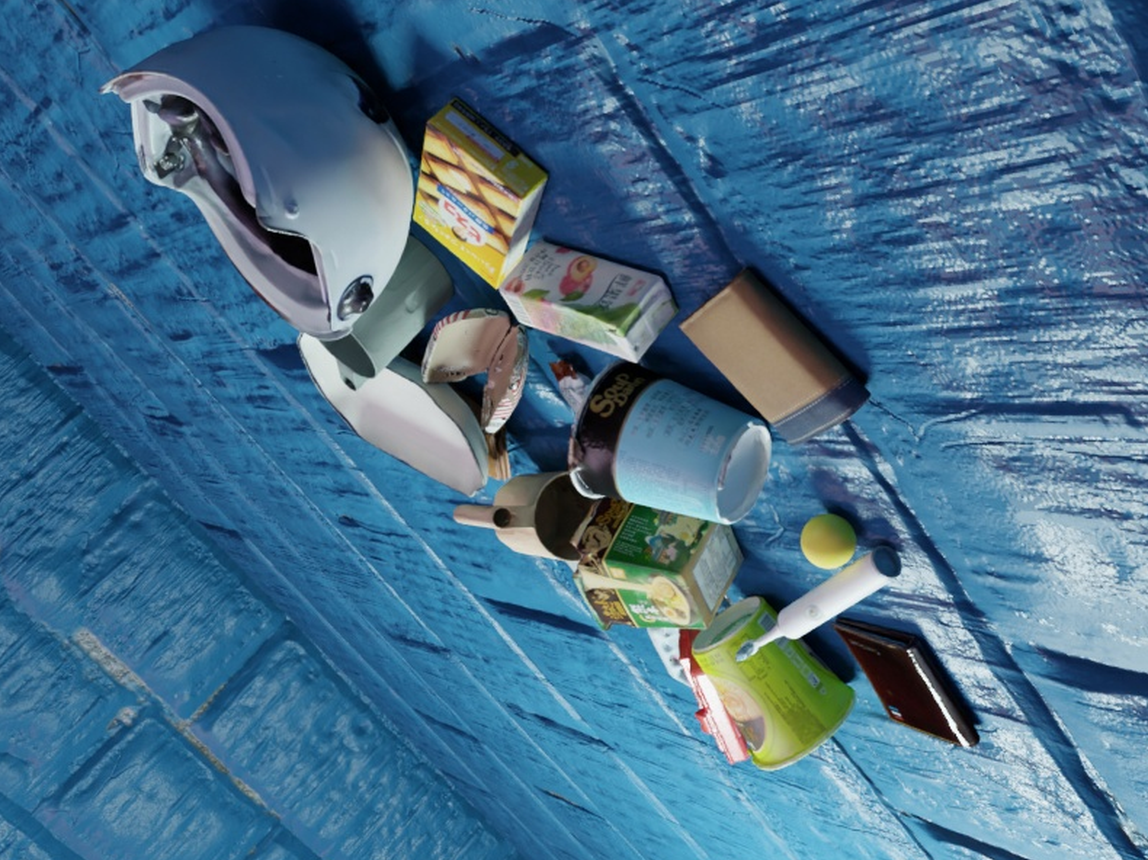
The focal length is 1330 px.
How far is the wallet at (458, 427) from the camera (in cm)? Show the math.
Opposite edges: (391, 408), (510, 468)
Real size ≈ 13.4 cm
Apparent size = √((510 - 391)² + (468 - 408)²) = 133 px
Distance = focal length · real size / apparent size = 1330 · 13.4 / 133 = 134.0 cm
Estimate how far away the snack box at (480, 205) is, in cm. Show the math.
Opposite edges: (423, 135), (532, 227)
Real size ≈ 10.3 cm
Apparent size = √((532 - 423)² + (227 - 135)²) = 143 px
Distance = focal length · real size / apparent size = 1330 · 10.3 / 143 = 95.8 cm
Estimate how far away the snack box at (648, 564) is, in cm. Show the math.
Opposite edges: (577, 564), (741, 563)
Real size ≈ 14.0 cm
Apparent size = √((741 - 577)² + (564 - 563)²) = 164 px
Distance = focal length · real size / apparent size = 1330 · 14.0 / 164 = 113.5 cm
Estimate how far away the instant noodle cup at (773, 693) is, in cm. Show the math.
Opposite edges: (708, 626), (823, 743)
Real size ≈ 14.7 cm
Apparent size = √((823 - 708)² + (743 - 626)²) = 164 px
Distance = focal length · real size / apparent size = 1330 · 14.7 / 164 = 119.2 cm
